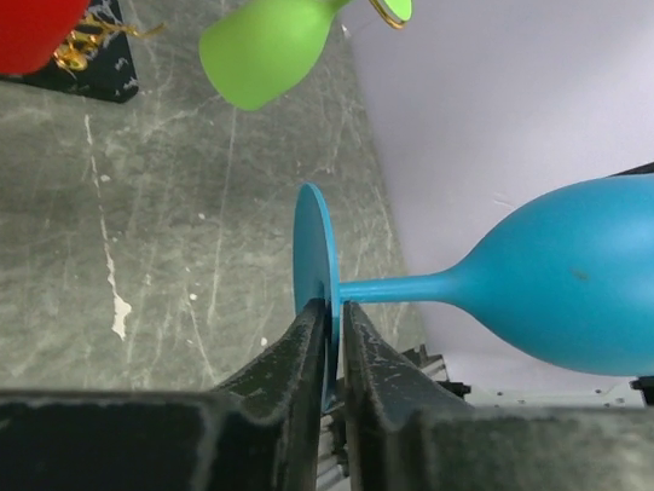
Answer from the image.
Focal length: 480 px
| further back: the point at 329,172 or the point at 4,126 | the point at 329,172 |
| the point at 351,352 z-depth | 9.8 centimetres |
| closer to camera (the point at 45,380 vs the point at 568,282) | the point at 568,282 |
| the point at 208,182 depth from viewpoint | 55.5 centimetres |
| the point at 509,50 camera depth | 84.9 centimetres |
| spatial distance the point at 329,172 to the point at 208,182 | 27.3 centimetres |
